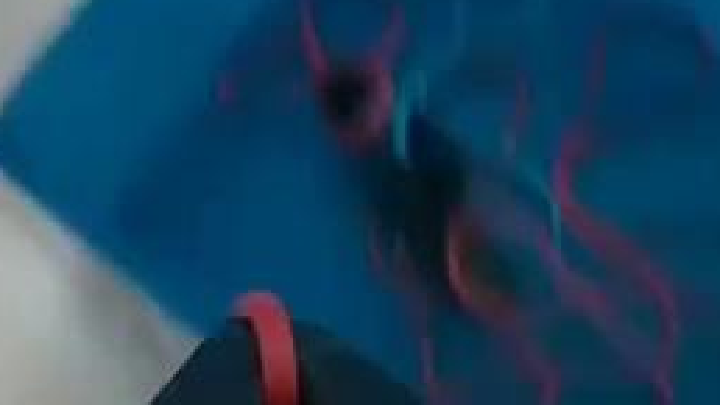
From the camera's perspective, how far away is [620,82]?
1.031 feet

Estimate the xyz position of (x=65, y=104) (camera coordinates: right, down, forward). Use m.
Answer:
(-0.106, -0.035, 0.314)

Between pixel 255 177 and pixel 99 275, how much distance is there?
7.2 cm

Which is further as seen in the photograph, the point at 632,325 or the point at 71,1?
the point at 71,1

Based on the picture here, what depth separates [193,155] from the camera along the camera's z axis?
346mm

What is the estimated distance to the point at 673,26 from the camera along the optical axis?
1.040 feet

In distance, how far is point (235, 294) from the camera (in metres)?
0.319

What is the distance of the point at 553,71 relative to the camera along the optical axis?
0.321m

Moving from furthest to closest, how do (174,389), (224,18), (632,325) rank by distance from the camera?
(224,18), (632,325), (174,389)

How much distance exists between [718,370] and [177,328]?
17.2 centimetres

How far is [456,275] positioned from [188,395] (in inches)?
8.90

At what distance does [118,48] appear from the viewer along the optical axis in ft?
1.055

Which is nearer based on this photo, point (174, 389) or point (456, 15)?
point (174, 389)

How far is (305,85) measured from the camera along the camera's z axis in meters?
0.346

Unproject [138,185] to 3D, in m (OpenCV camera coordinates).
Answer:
(-0.087, -0.007, 0.348)

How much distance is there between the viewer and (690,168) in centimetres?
29.8

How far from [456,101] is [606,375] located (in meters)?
0.104
